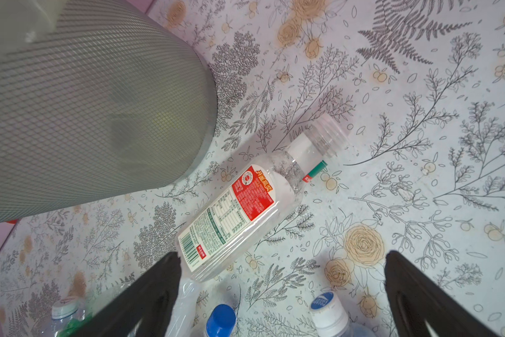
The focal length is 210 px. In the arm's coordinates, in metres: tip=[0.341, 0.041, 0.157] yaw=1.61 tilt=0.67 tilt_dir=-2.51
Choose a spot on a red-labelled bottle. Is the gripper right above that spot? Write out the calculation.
Red-labelled bottle: at (240, 212)
Where the gripper would land: (336, 203)
Offset right in the image ≈ -0.079 m
Offset up in the image ≈ -0.002 m
Image right, in the arm's axes = (cos(yaw), sin(yaw)) = (cos(1.61), sin(1.61)) = (-0.039, 0.999)
Image up, in the arm's axes = (-sin(yaw), cos(yaw)) = (-0.999, -0.039)
Move = offset right × image right + offset up × image up = -0.079 × (-0.039, 0.999) + (-0.002) × (-0.999, -0.039) = (0.005, -0.079) m
Target = tip + move = (0.341, 0.041) + (0.005, -0.079) = (0.346, -0.038) m
Length of the move = √(0.005² + (-0.079)²) = 0.079 m
Lined up (within 0.02 m)? 0.079 ≥ 0.02, so no
